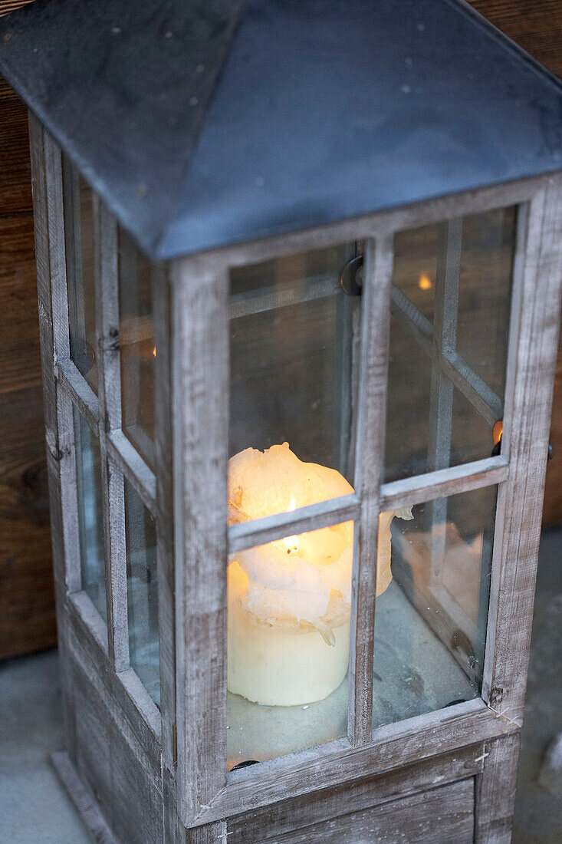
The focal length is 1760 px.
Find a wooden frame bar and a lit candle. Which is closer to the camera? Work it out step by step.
Wooden frame bar: pixel (202, 529), depth ≈ 88.7 cm
Lit candle: pixel (291, 582), depth ≈ 98.7 cm
Comparison: 88.7 < 98.7
Answer: wooden frame bar
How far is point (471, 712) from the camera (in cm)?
102.9
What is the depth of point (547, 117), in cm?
87.3
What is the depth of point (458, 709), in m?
1.029
